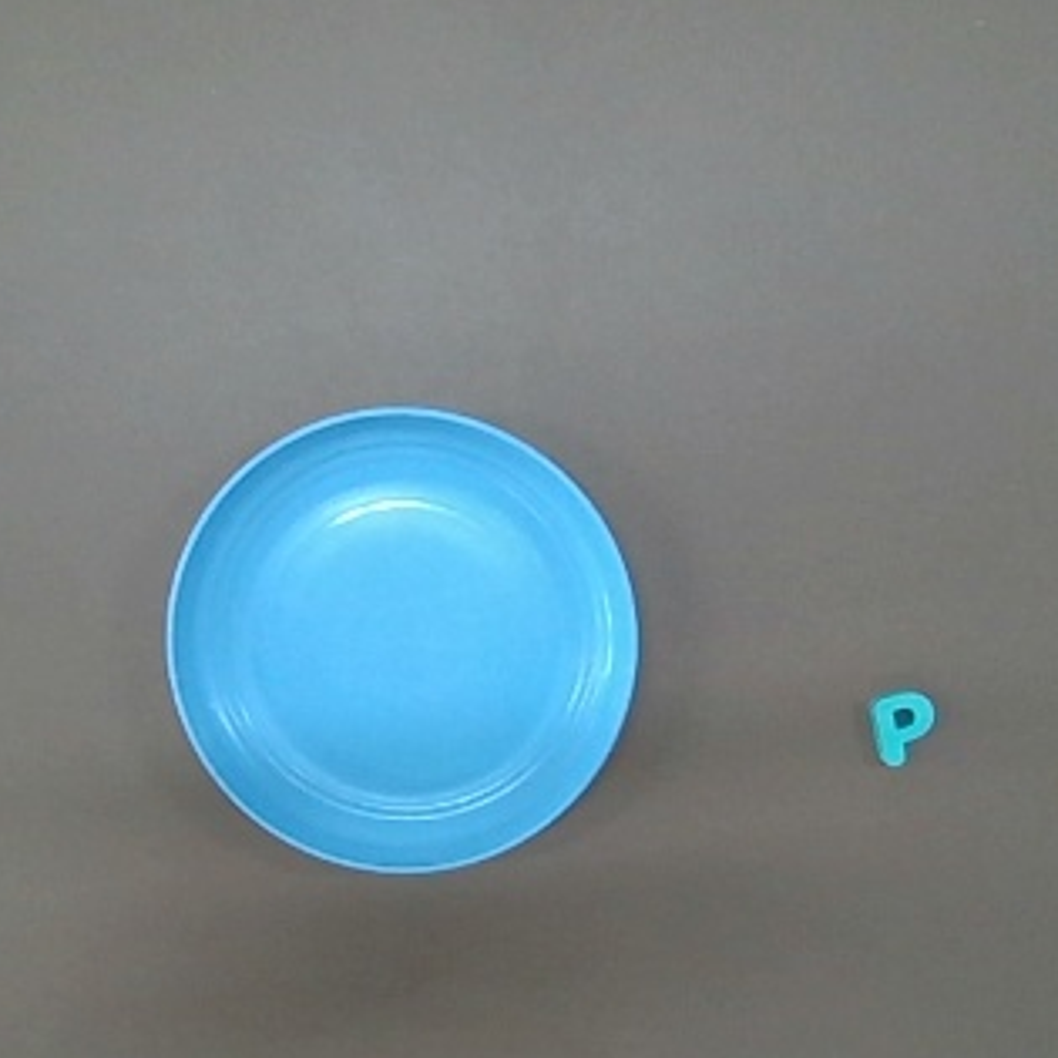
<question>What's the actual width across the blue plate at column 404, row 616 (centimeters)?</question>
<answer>About 19.7 centimeters across.</answer>
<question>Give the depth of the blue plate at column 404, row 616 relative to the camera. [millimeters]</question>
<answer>Close to 562 millimeters.</answer>
